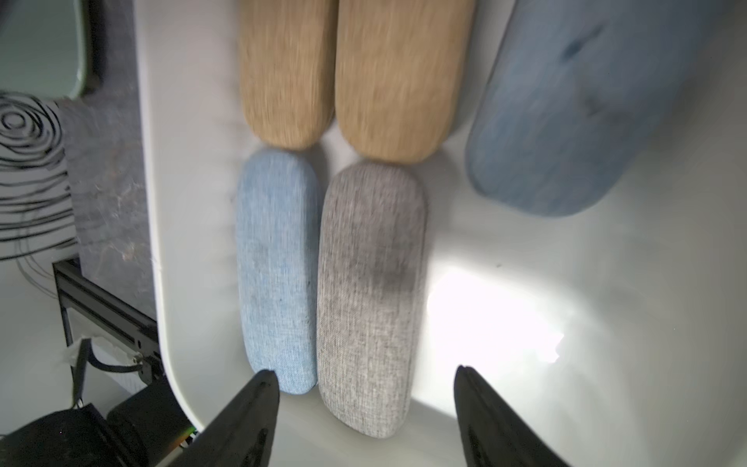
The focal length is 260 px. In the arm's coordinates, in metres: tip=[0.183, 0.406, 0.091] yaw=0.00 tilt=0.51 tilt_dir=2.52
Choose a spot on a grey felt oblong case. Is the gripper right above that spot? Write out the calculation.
Grey felt oblong case: pixel (369, 283)
Where the gripper would land: (406, 320)
Offset right in the image ≈ -0.021 m
Offset up in the image ≈ 0.016 m
Image right, in the arm's axes = (cos(yaw), sin(yaw)) = (cos(0.00), sin(0.00)) = (1.000, 0.000)
Image up, in the arm's axes = (-sin(yaw), cos(yaw)) = (0.000, 1.000)
Move = offset right × image right + offset up × image up = -0.021 × (1.000, 0.000) + 0.016 × (0.000, 1.000) = (-0.021, 0.016) m
Goal = tip + move = (0.183, 0.406) + (-0.021, 0.016) = (0.162, 0.422) m
Length of the move = √((-0.021)² + 0.016²) = 0.026 m
Lined up (within 0.02 m)? 0.026 ≥ 0.02, so no
